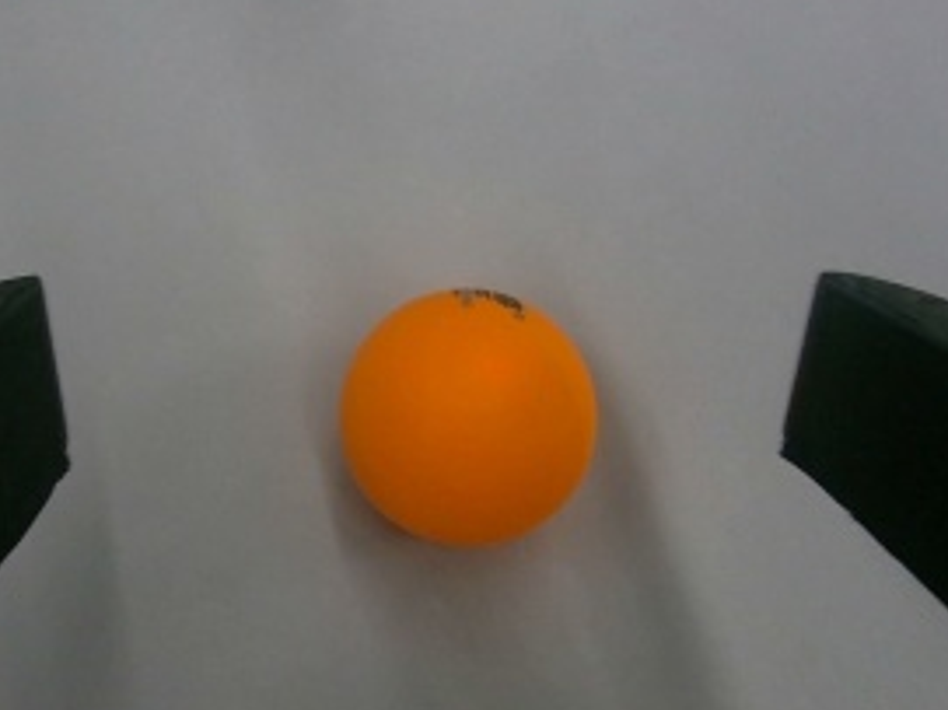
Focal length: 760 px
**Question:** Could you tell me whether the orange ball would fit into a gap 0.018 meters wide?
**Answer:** Nope.

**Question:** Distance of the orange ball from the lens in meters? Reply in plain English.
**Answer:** 0.106 meters or so.

